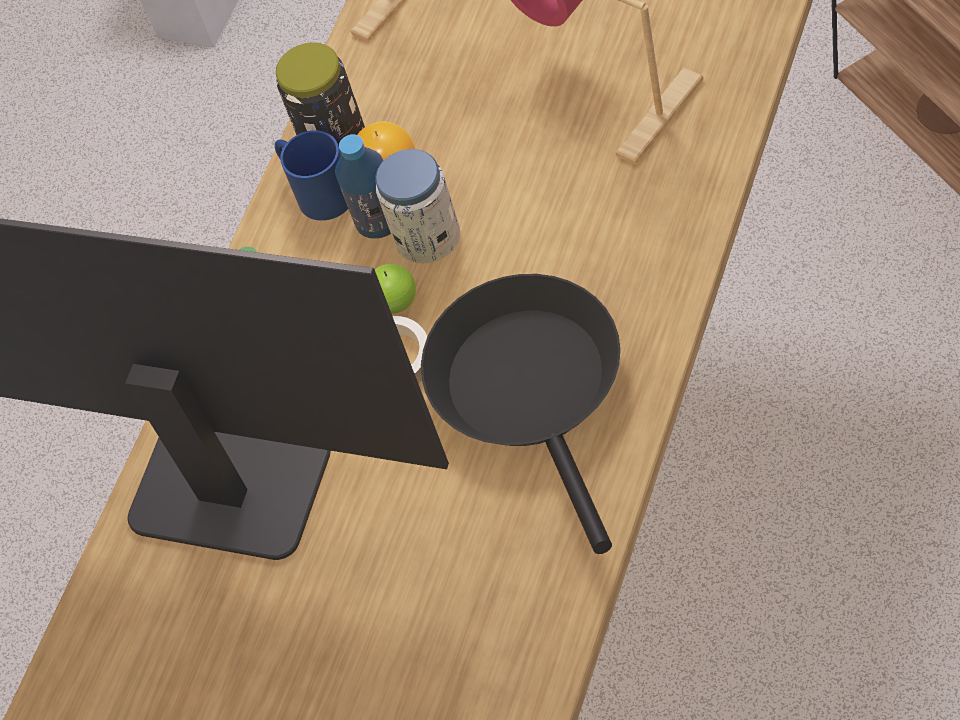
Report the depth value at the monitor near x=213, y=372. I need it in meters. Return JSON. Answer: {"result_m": 2.05}
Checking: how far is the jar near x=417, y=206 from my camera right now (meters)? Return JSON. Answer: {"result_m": 2.33}
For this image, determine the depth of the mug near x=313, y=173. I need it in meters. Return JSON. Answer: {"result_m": 2.52}
